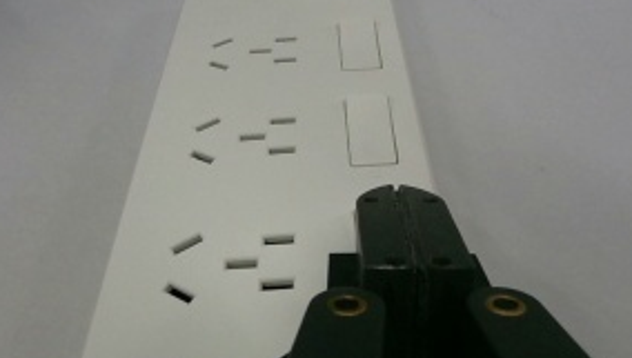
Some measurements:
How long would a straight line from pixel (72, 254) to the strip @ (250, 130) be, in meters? 0.068 m
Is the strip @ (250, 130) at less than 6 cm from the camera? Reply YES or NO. NO
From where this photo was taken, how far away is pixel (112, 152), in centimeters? 18.3 cm
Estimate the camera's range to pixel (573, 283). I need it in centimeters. 13.2 cm
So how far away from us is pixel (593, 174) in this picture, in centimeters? 15.7 cm
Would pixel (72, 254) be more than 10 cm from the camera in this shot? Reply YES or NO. YES
